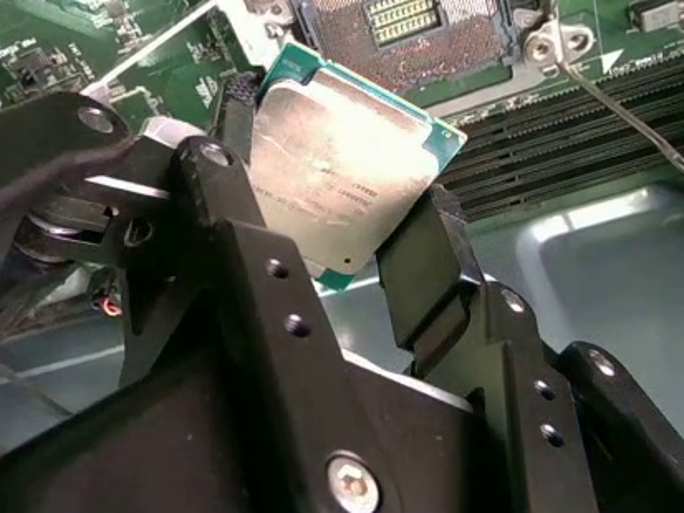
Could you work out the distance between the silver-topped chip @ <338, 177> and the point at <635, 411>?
roughly 0.074 m

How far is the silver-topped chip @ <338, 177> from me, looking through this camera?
roughly 0.149 m

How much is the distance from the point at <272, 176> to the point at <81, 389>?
roughly 0.160 m

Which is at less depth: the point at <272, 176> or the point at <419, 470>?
the point at <419, 470>

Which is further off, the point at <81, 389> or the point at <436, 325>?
the point at <81, 389>

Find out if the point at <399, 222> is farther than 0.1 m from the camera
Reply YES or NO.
YES

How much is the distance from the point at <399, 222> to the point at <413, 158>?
roughly 0.018 m

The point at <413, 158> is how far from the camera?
roughly 0.147 m

